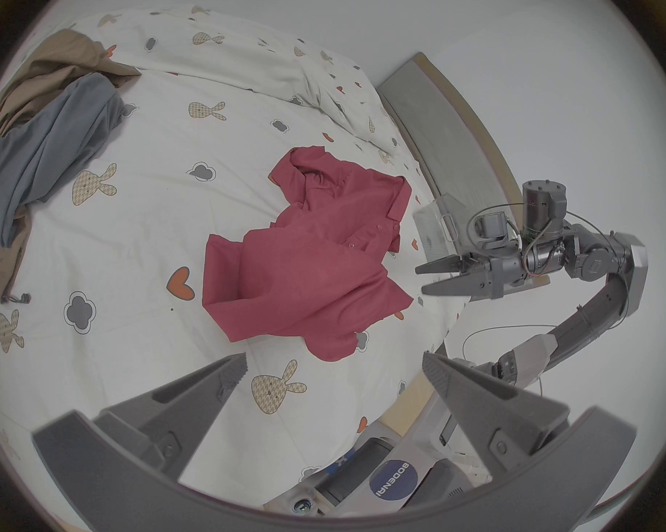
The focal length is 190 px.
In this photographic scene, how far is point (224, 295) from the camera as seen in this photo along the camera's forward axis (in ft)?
0.63

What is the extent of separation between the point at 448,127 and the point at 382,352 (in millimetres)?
1119

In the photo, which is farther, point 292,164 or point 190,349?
point 292,164

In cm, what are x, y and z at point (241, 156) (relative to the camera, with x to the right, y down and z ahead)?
(-16.9, -20.2, 29.6)

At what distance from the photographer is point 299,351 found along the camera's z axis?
27.4 centimetres

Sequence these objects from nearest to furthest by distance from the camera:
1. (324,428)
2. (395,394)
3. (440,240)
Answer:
(324,428), (395,394), (440,240)

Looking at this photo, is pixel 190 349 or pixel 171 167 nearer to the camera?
pixel 190 349

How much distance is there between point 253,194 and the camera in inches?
11.53

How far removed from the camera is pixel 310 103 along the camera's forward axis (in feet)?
1.50

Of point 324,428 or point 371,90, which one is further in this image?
point 371,90

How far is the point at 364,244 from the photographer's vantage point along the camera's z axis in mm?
332

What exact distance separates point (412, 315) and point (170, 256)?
533 millimetres

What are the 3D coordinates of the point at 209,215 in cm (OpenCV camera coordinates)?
(-18.1, -7.4, 24.1)

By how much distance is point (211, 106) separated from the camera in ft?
0.90

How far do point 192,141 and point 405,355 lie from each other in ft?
2.09

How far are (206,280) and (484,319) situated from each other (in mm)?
1325

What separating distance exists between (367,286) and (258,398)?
216mm

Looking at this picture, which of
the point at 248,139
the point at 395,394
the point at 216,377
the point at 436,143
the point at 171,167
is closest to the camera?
the point at 216,377

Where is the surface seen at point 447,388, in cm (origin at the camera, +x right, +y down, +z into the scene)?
(5.1, 5.5, 6.8)

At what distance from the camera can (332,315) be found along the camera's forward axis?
210mm

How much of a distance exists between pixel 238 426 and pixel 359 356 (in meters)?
0.23

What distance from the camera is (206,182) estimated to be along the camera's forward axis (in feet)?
0.81

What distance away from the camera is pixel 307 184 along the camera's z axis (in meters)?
0.31
